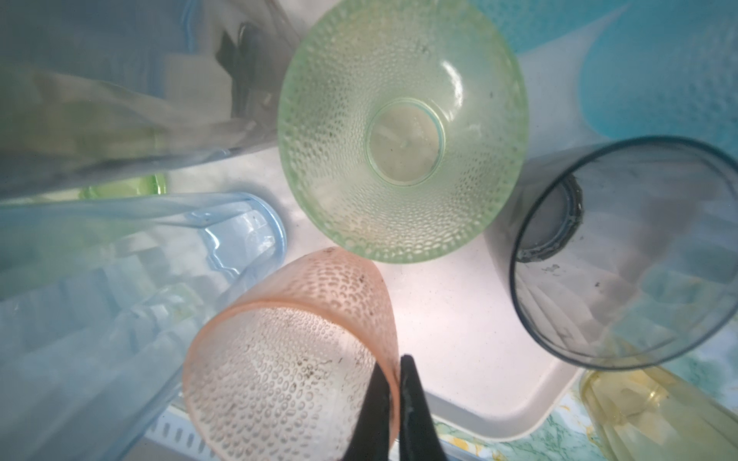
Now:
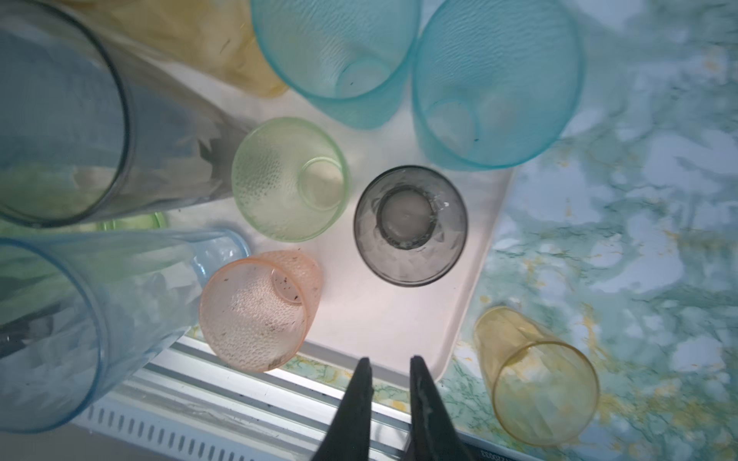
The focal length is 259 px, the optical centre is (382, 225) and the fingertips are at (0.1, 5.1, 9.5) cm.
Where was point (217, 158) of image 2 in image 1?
[249, 67]
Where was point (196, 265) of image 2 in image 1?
[213, 264]
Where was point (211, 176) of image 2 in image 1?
[234, 108]
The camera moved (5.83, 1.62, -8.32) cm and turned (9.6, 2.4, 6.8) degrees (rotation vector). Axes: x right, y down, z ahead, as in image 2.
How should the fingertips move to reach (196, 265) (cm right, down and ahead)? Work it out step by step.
Same point in image 1: (213, 264)
Lens distortion: small
Without the rotation = (213, 264) rotated by (-9.6, -2.4, -6.8) degrees = (197, 334)
Disparity in y = 334 − 265 = 69 px
Pixels from centre = 334 − 225 = 109 px
Depth = (focal length × move down − pixels from centre × move ahead) / disparity = (259 × 1.62 − 109 × (-8.32)) / 69 = (419.58 − (-906.88)) / 69 = 1326.46 / 69 = 19.2 cm
Right of the camera ≈ -13.8 cm
Down from the camera ≈ 2.8 cm
Offset = (right, down, depth) − fingertips = (-13.8, 2.8, 19.2) − (0.1, 5.1, 9.5) = (-13.9, -2.3, 9.7) cm
Between the fingers? no
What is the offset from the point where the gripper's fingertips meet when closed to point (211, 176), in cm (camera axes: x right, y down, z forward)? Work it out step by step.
Same point in image 1: (234, 108)
Lens distortion: small
Without the rotation = (234, 108) rotated by (-9.6, -2.4, -6.8) degrees = (218, 173)
Disparity in x = 218 − 211 = 7 px, too small to triangulate
Depth by eye ≈ 16.0 cm
Right of the camera ≈ -10.6 cm
Down from the camera ≈ -2.8 cm
Offset = (right, down, depth) − fingertips = (-10.6, -2.8, 16.0) − (0.1, 5.1, 9.5) = (-10.7, -7.9, 6.5) cm
Between the fingers? no
